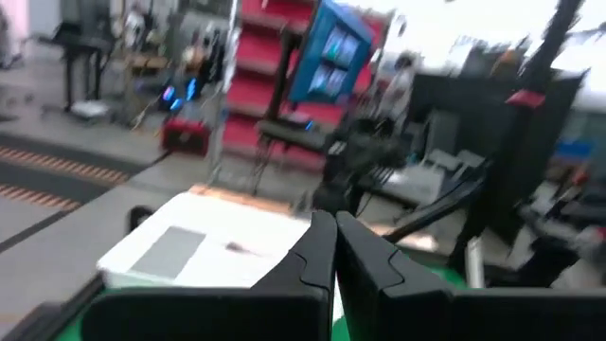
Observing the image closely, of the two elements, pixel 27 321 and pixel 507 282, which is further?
pixel 507 282

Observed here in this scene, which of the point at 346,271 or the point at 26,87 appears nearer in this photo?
the point at 346,271

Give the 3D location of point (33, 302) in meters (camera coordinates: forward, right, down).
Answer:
(1.357, -1.214, 0.576)

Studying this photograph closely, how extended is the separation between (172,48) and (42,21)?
4.889 ft

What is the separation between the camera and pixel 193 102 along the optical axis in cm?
454.0

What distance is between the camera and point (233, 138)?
254.7 cm

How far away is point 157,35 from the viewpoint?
4.450 meters

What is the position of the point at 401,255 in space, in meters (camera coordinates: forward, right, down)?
(0.072, 0.023, 0.019)

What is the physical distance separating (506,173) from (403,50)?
390.2 cm

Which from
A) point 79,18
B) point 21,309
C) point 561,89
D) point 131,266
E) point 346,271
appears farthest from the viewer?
point 79,18

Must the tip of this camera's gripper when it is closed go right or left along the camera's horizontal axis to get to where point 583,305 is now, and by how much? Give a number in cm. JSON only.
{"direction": "right", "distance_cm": 2.2}

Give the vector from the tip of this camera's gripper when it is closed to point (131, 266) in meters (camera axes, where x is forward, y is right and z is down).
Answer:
(0.425, -0.317, 0.144)

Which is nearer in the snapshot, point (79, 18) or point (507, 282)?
point (507, 282)

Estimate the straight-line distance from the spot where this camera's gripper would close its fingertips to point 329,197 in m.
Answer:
0.617

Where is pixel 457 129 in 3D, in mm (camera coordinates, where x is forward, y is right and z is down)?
(3385, 1688, -493)

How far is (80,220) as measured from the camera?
198.0 cm

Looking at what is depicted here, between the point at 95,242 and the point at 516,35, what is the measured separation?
194.78 inches

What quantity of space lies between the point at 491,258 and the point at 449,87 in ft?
9.770

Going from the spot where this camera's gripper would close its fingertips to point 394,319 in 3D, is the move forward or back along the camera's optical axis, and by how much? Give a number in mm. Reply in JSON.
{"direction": "back", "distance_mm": 55}

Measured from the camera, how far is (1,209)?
1891 mm

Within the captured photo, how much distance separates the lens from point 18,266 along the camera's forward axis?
1522 millimetres

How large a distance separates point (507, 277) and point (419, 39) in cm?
399.3

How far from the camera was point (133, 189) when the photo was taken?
8.205 feet

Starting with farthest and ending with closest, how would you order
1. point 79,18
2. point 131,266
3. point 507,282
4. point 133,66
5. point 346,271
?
point 133,66 → point 79,18 → point 507,282 → point 131,266 → point 346,271

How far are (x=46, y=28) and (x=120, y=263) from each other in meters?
4.759

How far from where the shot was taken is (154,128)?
4.015 meters

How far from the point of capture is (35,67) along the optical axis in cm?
406.1
